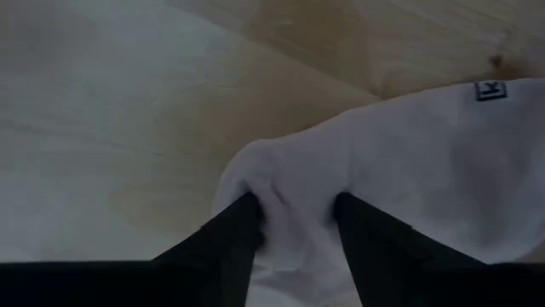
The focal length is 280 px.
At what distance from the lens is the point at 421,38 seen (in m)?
0.08

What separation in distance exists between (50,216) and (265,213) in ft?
0.31

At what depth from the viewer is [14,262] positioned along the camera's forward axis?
129 millimetres

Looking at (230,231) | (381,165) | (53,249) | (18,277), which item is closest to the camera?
(18,277)

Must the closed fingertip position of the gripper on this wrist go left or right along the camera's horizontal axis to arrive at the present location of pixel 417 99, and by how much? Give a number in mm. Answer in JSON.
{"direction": "right", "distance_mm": 36}

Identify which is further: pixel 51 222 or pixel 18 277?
pixel 51 222

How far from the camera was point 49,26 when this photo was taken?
0.09m

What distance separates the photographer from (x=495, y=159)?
9.5cm

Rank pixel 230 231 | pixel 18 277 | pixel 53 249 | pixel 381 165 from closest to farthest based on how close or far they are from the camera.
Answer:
1. pixel 18 277
2. pixel 230 231
3. pixel 381 165
4. pixel 53 249

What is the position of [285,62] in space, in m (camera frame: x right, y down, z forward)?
(0.004, -0.028, 0.086)

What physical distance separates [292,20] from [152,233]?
9.8 centimetres

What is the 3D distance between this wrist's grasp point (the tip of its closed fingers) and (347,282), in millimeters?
42

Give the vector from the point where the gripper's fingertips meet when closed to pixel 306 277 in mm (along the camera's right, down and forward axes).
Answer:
(3, 33, 6)

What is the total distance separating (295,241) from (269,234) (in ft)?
0.04

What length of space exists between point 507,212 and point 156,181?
132 mm

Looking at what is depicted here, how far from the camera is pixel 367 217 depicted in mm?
80

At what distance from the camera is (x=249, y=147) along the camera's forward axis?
96mm

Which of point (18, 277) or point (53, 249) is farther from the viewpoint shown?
point (53, 249)

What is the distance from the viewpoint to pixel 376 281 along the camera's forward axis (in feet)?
0.24

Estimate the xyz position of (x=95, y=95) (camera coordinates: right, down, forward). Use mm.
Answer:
(-61, -20, 95)

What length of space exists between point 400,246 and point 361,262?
0.02 meters

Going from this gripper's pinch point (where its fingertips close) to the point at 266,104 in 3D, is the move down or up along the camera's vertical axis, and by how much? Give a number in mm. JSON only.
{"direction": "up", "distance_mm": 35}

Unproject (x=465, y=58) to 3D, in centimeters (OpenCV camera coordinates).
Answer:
(5.7, -2.8, 8.1)

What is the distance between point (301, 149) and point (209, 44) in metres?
0.04

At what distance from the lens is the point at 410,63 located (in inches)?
3.25

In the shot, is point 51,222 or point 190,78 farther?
point 51,222

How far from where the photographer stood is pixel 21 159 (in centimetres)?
10.7
